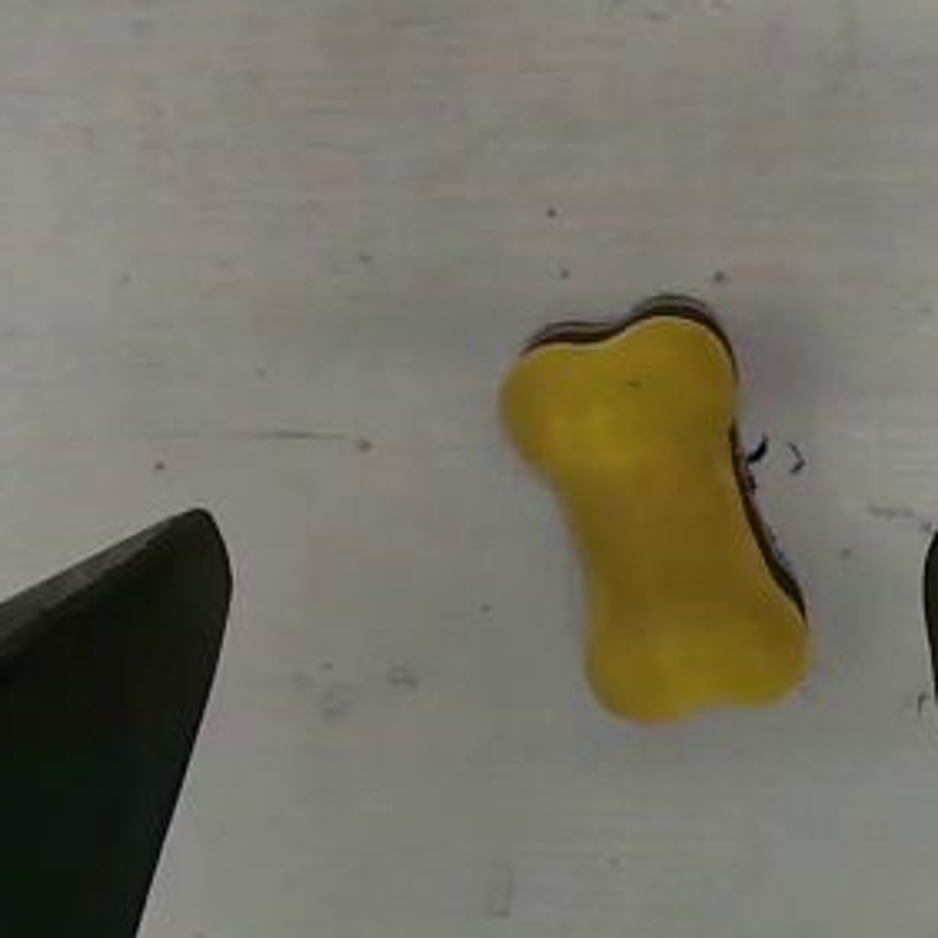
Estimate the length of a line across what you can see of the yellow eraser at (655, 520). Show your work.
Physical span ~ 7.0 cm
Endpoints: (602, 328), (707, 703)
Span in pixels = sqrt((707 - 602)**2 + (703 - 328)**2) = 389 px
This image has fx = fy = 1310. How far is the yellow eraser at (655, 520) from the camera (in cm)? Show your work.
Depth = focal length * physical span / span in pixels = 1310 * 7.0 / 389 = 23.6 cm
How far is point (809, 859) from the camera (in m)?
0.264
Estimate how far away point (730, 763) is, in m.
0.259
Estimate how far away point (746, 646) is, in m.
0.230
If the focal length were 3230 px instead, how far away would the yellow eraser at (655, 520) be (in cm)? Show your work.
Depth = focal length * physical span / span in pixels = 3230 * 7.0 / 389 = 58.1 cm
